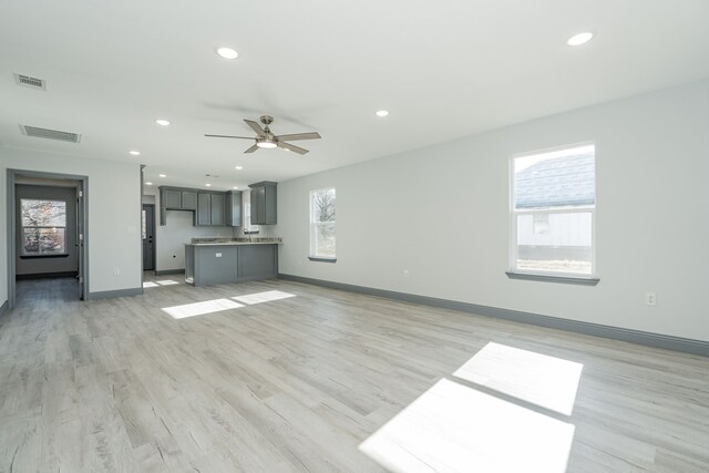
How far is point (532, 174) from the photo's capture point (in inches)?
153

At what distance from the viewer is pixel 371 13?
1959mm

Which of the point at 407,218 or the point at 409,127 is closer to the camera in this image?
the point at 409,127

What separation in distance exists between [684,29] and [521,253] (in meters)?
2.45

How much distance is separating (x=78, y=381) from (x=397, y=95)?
3.60 m

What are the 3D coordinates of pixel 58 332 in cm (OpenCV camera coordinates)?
(-338, 110, 361)

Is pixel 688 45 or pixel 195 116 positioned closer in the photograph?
pixel 688 45

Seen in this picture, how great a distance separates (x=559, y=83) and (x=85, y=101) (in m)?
4.53

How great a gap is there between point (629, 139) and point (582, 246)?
1167 mm

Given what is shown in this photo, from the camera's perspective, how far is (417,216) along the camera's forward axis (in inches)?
197

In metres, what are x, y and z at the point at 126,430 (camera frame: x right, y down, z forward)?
(-1.28, 1.09, 1.78)

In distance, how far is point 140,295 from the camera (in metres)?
5.80

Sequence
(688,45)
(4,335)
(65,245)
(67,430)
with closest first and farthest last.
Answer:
(67,430), (688,45), (4,335), (65,245)

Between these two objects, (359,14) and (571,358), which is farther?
(571,358)

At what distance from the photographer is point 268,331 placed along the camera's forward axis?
11.8ft

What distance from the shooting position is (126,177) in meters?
5.68

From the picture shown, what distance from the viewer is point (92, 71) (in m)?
2.57

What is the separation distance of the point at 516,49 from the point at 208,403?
129 inches

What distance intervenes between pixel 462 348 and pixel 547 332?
1.18 m

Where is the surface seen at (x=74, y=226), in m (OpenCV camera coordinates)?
(-7.50, -0.27, 8.47)

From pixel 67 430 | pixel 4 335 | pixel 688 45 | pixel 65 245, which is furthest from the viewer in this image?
pixel 65 245

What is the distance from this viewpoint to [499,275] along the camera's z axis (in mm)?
4078

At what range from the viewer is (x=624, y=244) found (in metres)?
3.21
